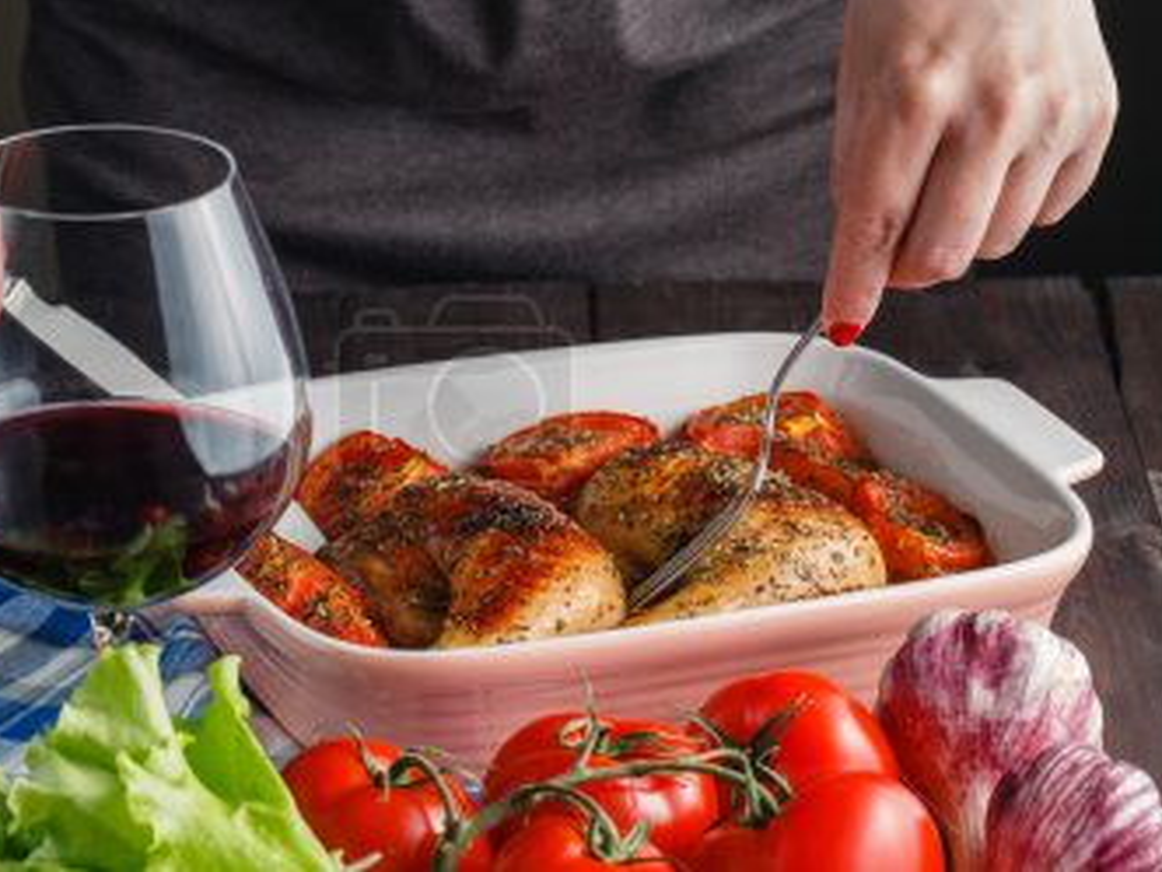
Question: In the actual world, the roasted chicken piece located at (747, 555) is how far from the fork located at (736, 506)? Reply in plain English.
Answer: Roughly 0.04 m.

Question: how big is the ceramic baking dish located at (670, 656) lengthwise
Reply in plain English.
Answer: I'd say 0.31 m.

